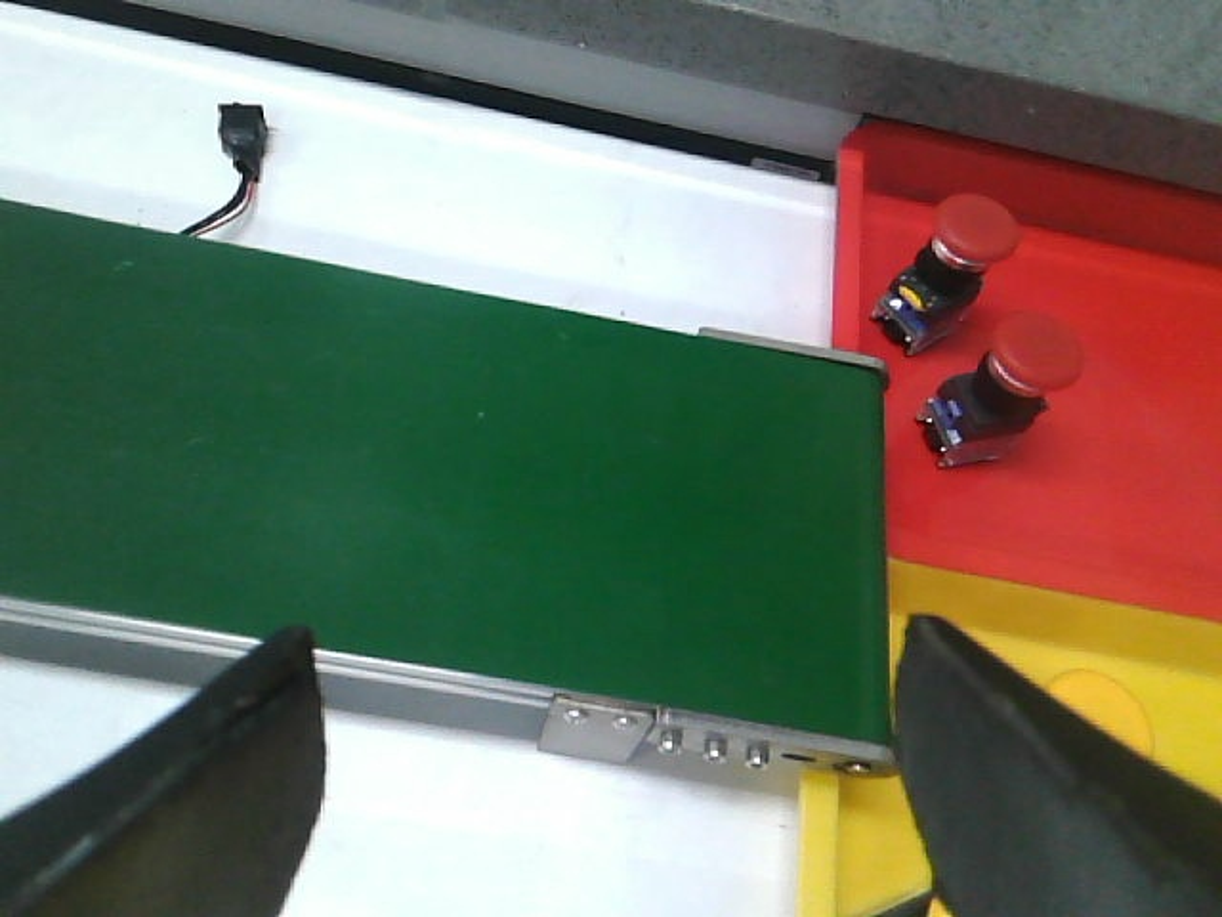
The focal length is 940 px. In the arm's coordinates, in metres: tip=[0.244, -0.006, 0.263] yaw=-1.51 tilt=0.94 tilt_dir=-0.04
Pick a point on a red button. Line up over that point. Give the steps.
Red button: at (974, 224)
Spot straight below the gripper: (549, 897)
Offset right in the image ≈ 0.177 m
Offset up in the image ≈ 0.262 m
Image right, in the arm's axes = (cos(yaw), sin(yaw)) = (cos(-1.51), sin(-1.51)) = (0.061, -0.998)
Image up, in the arm's axes = (-sin(yaw), cos(yaw)) = (0.998, 0.061)
Move = offset right · image right + offset up · image up = 0.177 · (0.061, -0.998) + 0.262 · (0.998, 0.061) = (0.272, -0.161) m
Goal = tip + move = (0.244, -0.006) + (0.272, -0.161) = (0.516, -0.167) m
Distance to move = √(0.272² + (-0.161)²) = 0.316 m
Lined up already (within 0.02 m)? 0.316 ≥ 0.02, so no
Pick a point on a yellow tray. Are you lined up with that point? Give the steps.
Yellow tray: at (1138, 669)
Spot straight below the gripper: (549, 897)
Offset right in the image ≈ 0.248 m
Offset up in the image ≈ 0.095 m
Image right, in the arm's axes = (cos(yaw), sin(yaw)) = (cos(-1.51), sin(-1.51)) = (0.061, -0.998)
Image up, in the arm's axes = (-sin(yaw), cos(yaw)) = (0.998, 0.061)
Move = offset right · image right + offset up · image up = 0.248 · (0.061, -0.998) + 0.095 · (0.998, 0.061) = (0.110, -0.242) m
Goal = tip + move = (0.244, -0.006) + (0.110, -0.242) = (0.354, -0.248) m
Distance to move = √(0.110² + (-0.242)²) = 0.266 m
Lined up (within 0.02 m)? 0.266 ≥ 0.02, so no
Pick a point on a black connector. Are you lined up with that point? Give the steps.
Black connector: at (243, 128)
Spot straight below the gripper: (549, 897)
Offset right in the image ≈ -0.156 m
Offset up in the image ≈ 0.342 m
Image right, in the arm's axes = (cos(yaw), sin(yaw)) = (cos(-1.51), sin(-1.51)) = (0.061, -0.998)
Image up, in the arm's axes = (-sin(yaw), cos(yaw)) = (0.998, 0.061)
Move = offset right · image right + offset up · image up = -0.156 · (0.061, -0.998) + 0.342 · (0.998, 0.061) = (0.332, 0.177) m
Goal = tip + move = (0.244, -0.006) + (0.332, 0.177) = (0.576, 0.171) m
Distance to move = √(0.332² + 0.177²) = 0.376 m
Lined up (within 0.02 m)? 0.376 ≥ 0.02, so no
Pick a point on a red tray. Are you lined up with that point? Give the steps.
Red tray: at (1100, 507)
Spot straight below the gripper: (549, 897)
Offset right in the image ≈ 0.254 m
Offset up in the image ≈ 0.171 m
Image right, in the arm's axes = (cos(yaw), sin(yaw)) = (cos(-1.51), sin(-1.51)) = (0.061, -0.998)
Image up, in the arm's axes = (-sin(yaw), cos(yaw)) = (0.998, 0.061)
Move = offset right · image right + offset up · image up = 0.254 · (0.061, -0.998) + 0.171 · (0.998, 0.061) = (0.186, -0.243) m
Goal = tip + move = (0.244, -0.006) + (0.186, -0.243) = (0.430, -0.249) m
Distance to move = √(0.186² + (-0.243)²) = 0.306 m
Lined up (within 0.02 m)? 0.306 ≥ 0.02, so no
